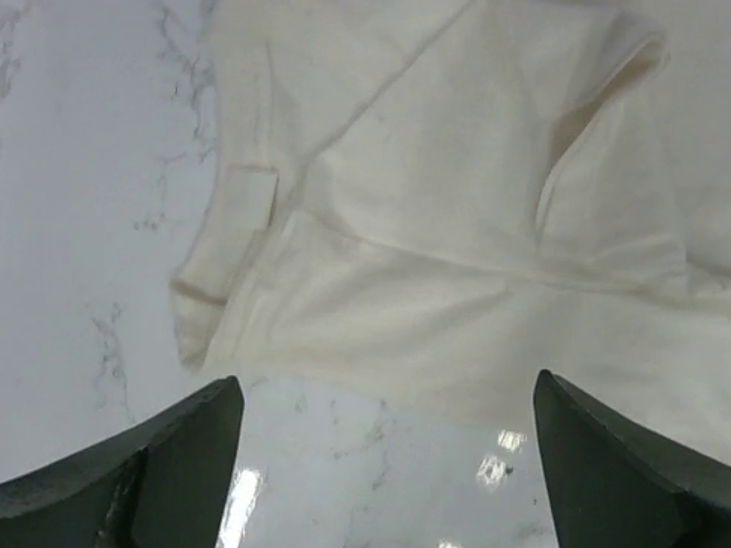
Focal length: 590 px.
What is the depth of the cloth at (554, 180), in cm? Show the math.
Real size ≈ 22.3 cm
Edge pixels: (504, 428), (590, 5)
Apparent size = √((590 - 504)² + (428 - 5)²) = 432 px
Distance from the camera = focal length × real size / apparent size = 590 × 22.3 / 432 = 30.5 cm
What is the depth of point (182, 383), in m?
0.36
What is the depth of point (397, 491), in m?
0.37
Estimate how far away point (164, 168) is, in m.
0.31
